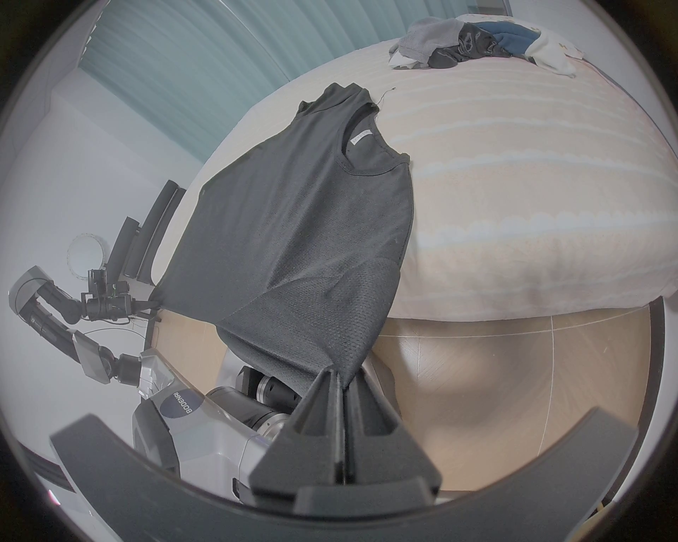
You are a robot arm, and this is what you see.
less depth (the point at (469, 190) vs the point at (390, 143)): the point at (469, 190)
the point at (321, 127)-the point at (309, 182) closer to camera: the point at (309, 182)
range the point at (309, 182) to the point at (469, 190): 17.2 centimetres
straight-line distance the point at (390, 143) to the point at (454, 208): 12.6 centimetres
proximity winner the point at (374, 161) vs the point at (454, 208): the point at (454, 208)
estimated depth of the point at (356, 197): 17.6 centimetres
